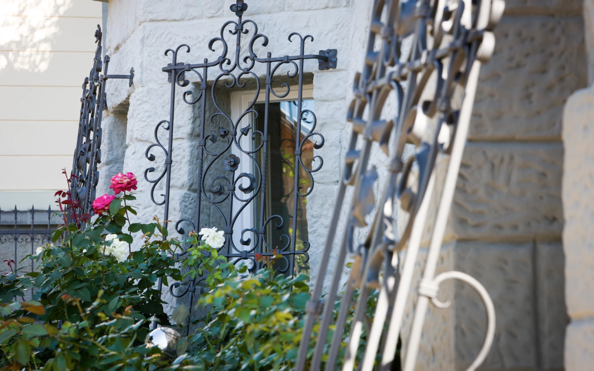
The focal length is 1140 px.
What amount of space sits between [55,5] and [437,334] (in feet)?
36.4

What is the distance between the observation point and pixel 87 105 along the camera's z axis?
27.1 ft

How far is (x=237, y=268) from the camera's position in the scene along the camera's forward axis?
13.8 ft

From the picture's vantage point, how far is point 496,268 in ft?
7.54

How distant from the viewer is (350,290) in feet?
7.17

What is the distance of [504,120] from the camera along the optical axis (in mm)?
2354

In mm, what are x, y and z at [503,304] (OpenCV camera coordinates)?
(411, 237, 2275)

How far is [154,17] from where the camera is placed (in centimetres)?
656

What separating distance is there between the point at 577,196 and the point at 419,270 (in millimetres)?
534

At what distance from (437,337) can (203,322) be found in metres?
3.72

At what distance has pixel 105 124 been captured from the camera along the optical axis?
7.80 metres

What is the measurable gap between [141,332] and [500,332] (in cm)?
194

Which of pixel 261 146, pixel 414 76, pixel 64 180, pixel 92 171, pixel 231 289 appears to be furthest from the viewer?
pixel 64 180

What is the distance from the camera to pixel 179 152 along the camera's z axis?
6.35m

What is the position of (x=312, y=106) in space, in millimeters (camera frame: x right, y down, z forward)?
(90, -462, 6652)

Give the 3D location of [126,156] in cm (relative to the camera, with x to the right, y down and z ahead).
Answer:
(-102, -17, 681)

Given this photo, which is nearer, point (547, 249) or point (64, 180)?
point (547, 249)

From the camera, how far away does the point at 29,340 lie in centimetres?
338

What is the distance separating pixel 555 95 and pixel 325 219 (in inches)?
133

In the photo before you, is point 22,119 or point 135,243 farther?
point 22,119

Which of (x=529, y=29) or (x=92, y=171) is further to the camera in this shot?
(x=92, y=171)

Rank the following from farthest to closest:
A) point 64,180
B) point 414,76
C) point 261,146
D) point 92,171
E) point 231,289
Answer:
point 64,180 > point 92,171 > point 261,146 > point 231,289 > point 414,76

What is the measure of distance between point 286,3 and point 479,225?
4028mm
